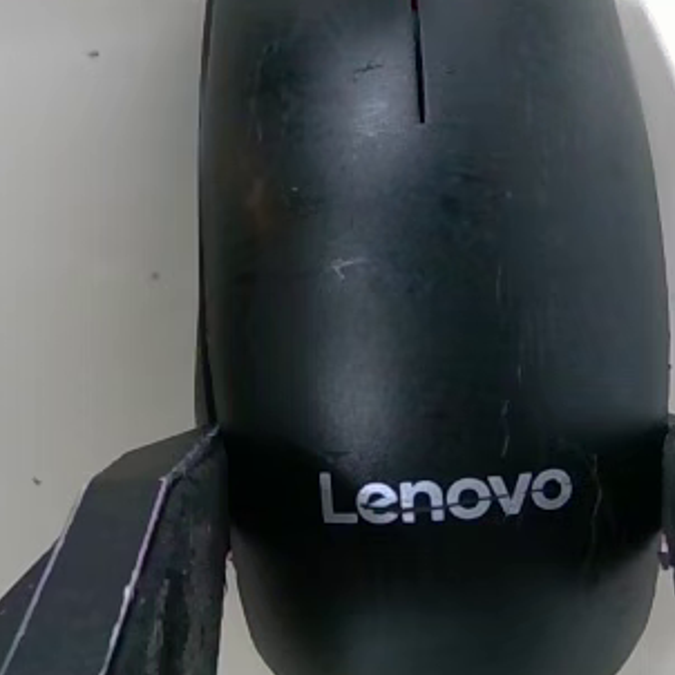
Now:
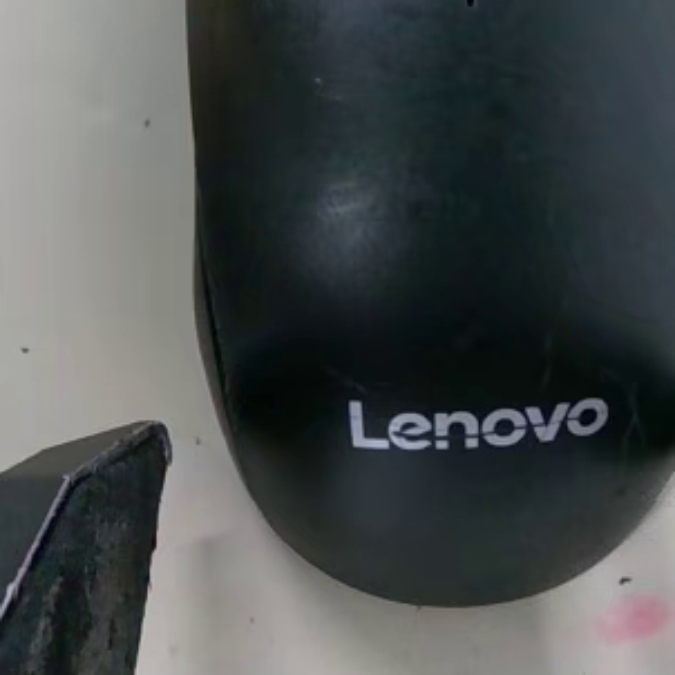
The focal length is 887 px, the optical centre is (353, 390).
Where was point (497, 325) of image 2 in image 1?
moved
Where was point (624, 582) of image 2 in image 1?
out of view
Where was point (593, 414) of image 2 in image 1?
moved
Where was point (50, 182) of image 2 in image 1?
[60, 329]
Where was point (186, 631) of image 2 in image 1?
out of view
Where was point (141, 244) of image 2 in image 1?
[141, 387]
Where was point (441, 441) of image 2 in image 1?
moved
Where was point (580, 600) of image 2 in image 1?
out of view
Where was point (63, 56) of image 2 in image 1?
[77, 218]
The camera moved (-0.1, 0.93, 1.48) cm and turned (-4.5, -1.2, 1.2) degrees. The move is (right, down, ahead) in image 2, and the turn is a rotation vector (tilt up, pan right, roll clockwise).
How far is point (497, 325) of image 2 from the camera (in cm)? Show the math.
Match in image 1: it moved, so can't triangulate
Depth ≈ 8.9 cm
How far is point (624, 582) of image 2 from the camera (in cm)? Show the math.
Match in image 1: out of view, so can't triangulate
Depth ≈ 11.3 cm
